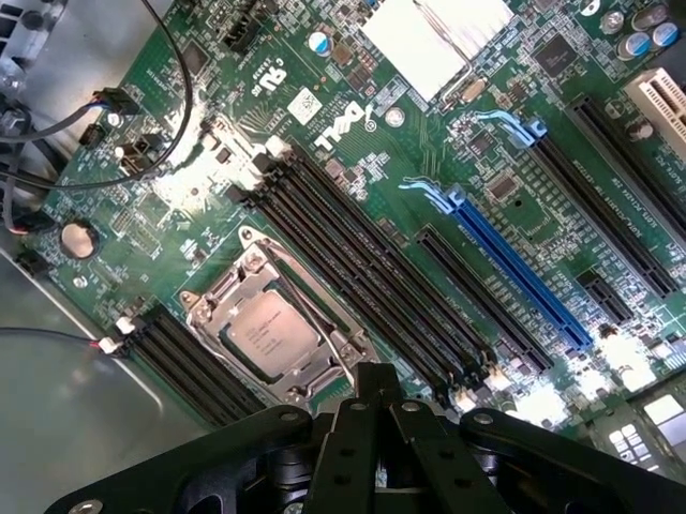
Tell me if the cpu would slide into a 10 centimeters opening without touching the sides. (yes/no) Yes
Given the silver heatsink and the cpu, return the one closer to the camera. silver heatsink
